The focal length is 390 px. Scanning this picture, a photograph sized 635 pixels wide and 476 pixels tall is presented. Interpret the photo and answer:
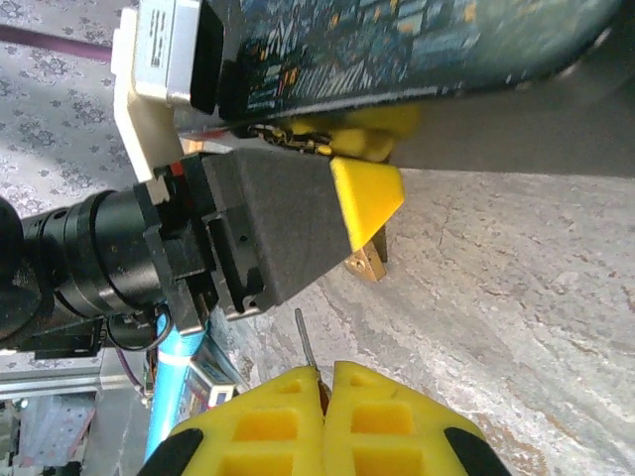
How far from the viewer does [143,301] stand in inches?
6.72

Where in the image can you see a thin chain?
(289, 139)

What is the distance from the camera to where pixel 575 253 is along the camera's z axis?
0.13m

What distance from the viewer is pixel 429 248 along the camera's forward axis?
182 mm

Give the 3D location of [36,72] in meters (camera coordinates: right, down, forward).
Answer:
(-0.444, -0.261, 0.603)

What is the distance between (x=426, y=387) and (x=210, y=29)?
0.18 meters

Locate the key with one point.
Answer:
[306, 337]

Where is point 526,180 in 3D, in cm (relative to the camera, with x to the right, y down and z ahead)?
(8.0, -2.2, 14.9)

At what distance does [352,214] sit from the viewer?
0.474ft

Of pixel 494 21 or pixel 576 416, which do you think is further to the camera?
pixel 576 416

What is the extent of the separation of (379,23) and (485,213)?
96 mm

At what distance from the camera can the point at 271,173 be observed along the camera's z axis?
13.5 centimetres

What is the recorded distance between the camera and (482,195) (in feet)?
0.53

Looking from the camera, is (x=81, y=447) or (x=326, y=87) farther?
(x=81, y=447)

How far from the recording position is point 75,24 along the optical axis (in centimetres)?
61.7

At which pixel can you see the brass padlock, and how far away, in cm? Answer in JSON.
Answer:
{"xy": [364, 264], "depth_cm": 19.4}

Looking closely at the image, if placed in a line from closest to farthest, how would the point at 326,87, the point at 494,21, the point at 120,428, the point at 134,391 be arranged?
the point at 494,21 < the point at 326,87 < the point at 134,391 < the point at 120,428

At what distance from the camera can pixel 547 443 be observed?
13.2 cm

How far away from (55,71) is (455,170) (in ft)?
2.29

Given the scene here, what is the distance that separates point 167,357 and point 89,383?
19.85 inches
